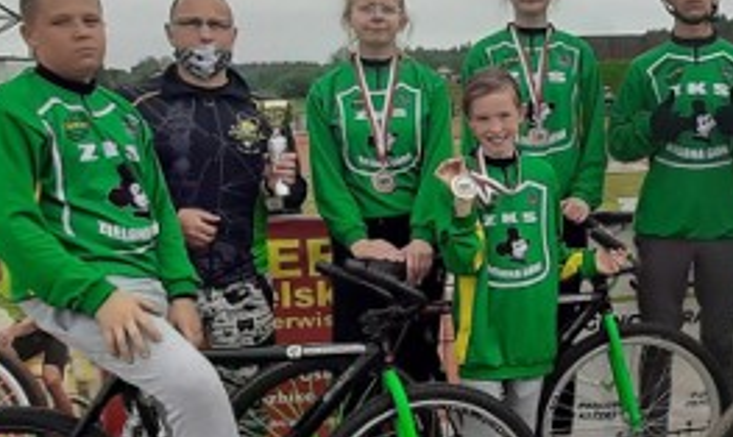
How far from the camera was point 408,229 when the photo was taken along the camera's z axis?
143 inches

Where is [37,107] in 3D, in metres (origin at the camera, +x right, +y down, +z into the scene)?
(-0.95, -0.33, 2.93)

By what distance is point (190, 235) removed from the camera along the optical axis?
3439 millimetres

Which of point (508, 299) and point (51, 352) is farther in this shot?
point (51, 352)

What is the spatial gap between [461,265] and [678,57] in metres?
1.56

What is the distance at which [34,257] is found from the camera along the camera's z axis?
2776mm

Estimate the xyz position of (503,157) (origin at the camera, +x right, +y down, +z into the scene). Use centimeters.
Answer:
(48, -22, 328)

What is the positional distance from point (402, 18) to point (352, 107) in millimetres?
409

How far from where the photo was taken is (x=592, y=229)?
12.3 feet

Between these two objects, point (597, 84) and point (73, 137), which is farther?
point (597, 84)

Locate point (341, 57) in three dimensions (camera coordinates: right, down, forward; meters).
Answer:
(-0.09, -0.62, 3.68)

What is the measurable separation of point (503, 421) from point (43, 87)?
1.75 meters

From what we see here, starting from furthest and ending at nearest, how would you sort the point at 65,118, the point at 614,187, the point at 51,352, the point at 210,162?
1. the point at 614,187
2. the point at 51,352
3. the point at 210,162
4. the point at 65,118

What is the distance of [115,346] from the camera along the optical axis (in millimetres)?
2738

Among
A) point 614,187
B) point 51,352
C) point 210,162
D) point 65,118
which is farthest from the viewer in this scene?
point 614,187

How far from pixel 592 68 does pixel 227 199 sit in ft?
5.44

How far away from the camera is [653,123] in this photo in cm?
383

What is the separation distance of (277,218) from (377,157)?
2.87 ft

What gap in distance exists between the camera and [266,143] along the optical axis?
3.63 m

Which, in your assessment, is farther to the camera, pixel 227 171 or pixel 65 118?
pixel 227 171

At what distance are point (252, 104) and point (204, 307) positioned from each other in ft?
2.57

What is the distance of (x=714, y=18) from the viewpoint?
3977 millimetres

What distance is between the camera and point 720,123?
379 cm
